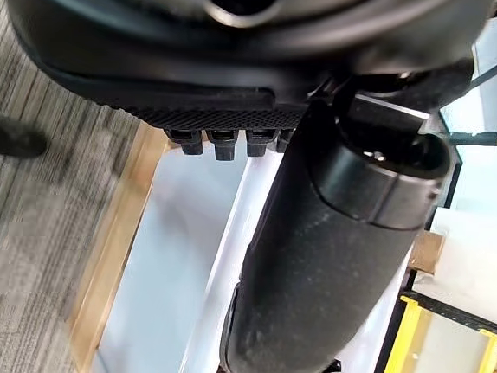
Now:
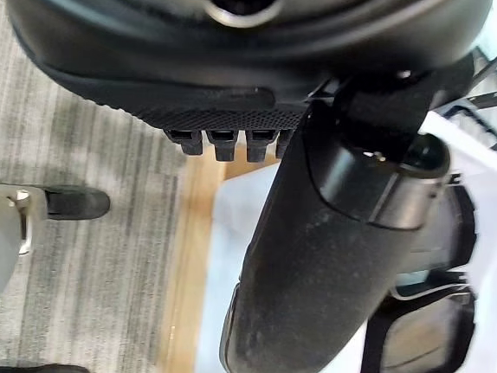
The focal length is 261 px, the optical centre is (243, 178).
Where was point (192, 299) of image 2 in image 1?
[116, 259]
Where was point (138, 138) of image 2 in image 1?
hidden
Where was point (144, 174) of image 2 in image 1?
[90, 124]
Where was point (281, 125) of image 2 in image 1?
on the gripper
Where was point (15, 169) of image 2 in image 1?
out of view
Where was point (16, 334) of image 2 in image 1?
out of view
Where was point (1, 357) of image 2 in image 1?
out of view
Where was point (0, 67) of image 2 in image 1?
out of view
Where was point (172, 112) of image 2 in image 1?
on the gripper
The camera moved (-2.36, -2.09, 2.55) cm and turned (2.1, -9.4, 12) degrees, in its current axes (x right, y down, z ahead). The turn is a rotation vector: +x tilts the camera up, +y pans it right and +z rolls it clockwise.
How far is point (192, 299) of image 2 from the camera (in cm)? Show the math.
Match in image 1: (116, 259)
Lens distortion: small
With the camera's turn undone = (116, 259) rotated by (-2.1, 9.4, -12) degrees = (183, 284)
Parallax in y = 284 - 299 = -15 px
Pixels from centre = 284 - 178 = 106 px
Depth = (focal length * move down - pixels from centre * move ahead) / parallax = (261 * (-2.09) - 106 * 2.55) / (-15) = (-545.49 - 270.3) / (-15) = -815.79 / (-15) = 54.4 cm
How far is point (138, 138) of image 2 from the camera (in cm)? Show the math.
Match in image 1: hidden, so can't triangulate
Depth by eye ~ 53.7 cm
